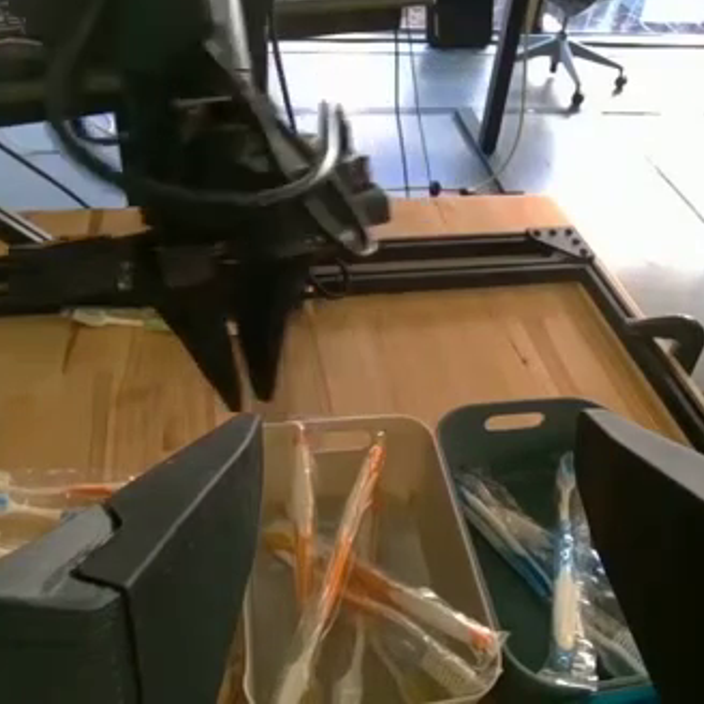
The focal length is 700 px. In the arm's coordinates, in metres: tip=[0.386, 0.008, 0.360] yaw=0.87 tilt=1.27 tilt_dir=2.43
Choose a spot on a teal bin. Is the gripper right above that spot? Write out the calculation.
Teal bin: pixel (503, 438)
Where the gripper would land: below the picture
Offset right in the picture ≈ 0.107 m
Offset up in the picture ≈ 0.286 m
Picture right, in the arm's axes = (cos(yaw), sin(yaw)) = (cos(0.87), sin(0.87)) = (0.645, 0.764)
Picture up, in the arm's axes = (-sin(yaw), cos(yaw)) = (-0.764, 0.645)
Move = offset right * picture right + offset up * picture up = 0.107 * (0.645, 0.764) + 0.286 * (-0.764, 0.645) = (-0.149, 0.266) m
New position = tip + move = (0.386, 0.008) + (-0.149, 0.266) = (0.237, 0.274) m
Length of the move = sqrt((-0.149)^2 + 0.266^2) = 0.305 m
Lined up (within 0.02 m)? 0.305 >= 0.02, so no
